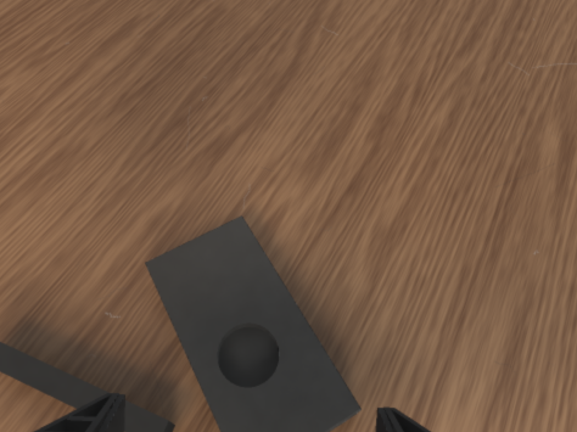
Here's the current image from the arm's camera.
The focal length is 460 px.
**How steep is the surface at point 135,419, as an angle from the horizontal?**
0 degrees

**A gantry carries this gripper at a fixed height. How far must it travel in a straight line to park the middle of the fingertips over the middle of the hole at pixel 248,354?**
0.03 meters

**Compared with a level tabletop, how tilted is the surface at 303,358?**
0 degrees

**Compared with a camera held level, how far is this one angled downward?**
60 degrees

